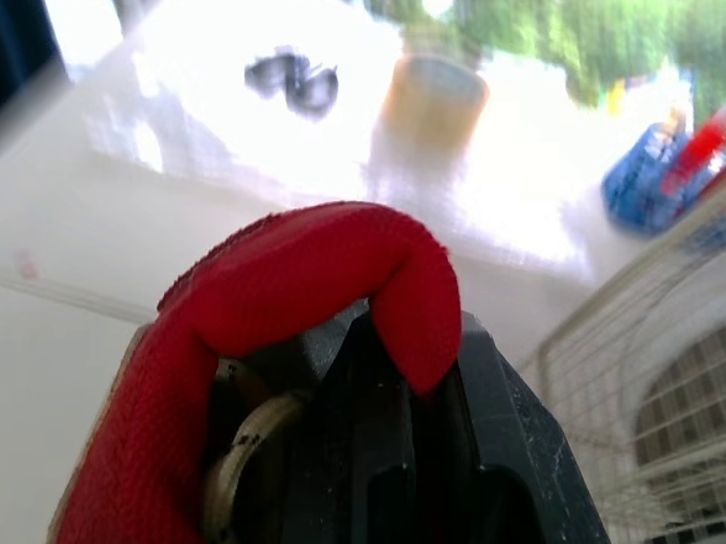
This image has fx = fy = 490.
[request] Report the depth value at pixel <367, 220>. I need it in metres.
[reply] About 0.06 metres from the camera.
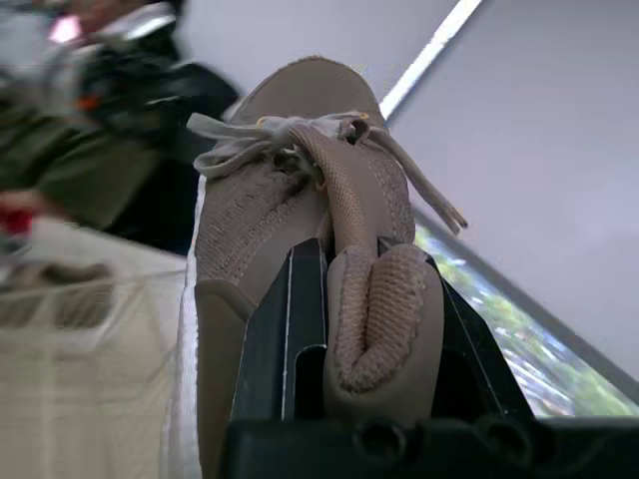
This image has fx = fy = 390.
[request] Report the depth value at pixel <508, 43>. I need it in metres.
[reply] About 0.87 metres from the camera.
